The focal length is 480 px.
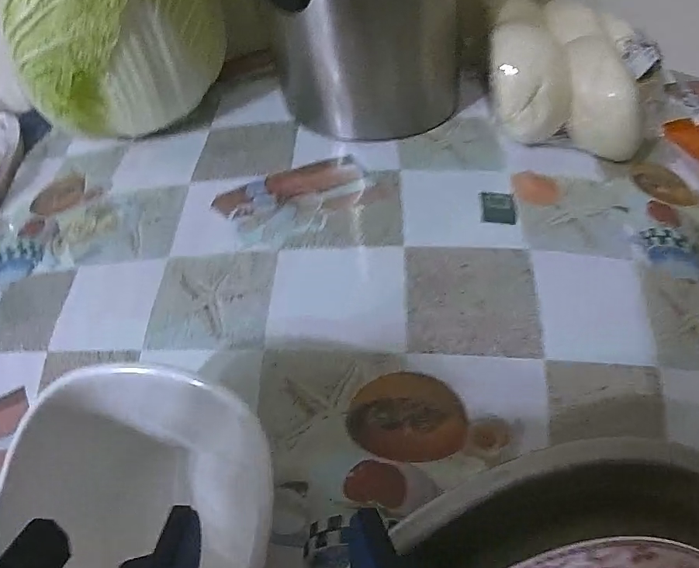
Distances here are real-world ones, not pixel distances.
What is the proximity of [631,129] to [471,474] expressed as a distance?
0.23 metres

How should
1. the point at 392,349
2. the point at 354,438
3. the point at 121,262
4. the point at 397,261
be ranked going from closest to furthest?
1. the point at 354,438
2. the point at 392,349
3. the point at 397,261
4. the point at 121,262

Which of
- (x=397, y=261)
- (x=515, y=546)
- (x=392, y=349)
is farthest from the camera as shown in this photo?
(x=397, y=261)

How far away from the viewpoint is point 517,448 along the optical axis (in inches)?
7.49

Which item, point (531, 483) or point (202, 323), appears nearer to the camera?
point (531, 483)

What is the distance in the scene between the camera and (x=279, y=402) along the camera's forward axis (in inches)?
8.25

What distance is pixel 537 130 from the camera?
0.903 feet

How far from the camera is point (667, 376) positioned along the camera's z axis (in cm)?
20.2

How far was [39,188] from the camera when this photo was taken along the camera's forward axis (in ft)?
1.08

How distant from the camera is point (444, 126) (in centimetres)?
31.2

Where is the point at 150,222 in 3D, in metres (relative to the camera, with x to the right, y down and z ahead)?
(-0.124, -0.044, 0.285)

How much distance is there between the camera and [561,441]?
19.0 centimetres

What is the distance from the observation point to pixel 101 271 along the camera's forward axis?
0.27m

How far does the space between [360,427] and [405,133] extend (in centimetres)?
19.6

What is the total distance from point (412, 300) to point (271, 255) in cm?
8.0

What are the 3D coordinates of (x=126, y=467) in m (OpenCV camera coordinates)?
(-0.102, 0.082, 0.190)

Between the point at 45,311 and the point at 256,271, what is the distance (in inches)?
5.52

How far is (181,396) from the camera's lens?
15.7cm

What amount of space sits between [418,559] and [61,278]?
0.883 feet

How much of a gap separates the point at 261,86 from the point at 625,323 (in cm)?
30.7

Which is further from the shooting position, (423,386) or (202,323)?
(202,323)

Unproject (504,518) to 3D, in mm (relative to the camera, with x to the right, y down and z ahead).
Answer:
(50, 67, 126)

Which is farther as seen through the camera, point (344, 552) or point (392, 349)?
point (392, 349)
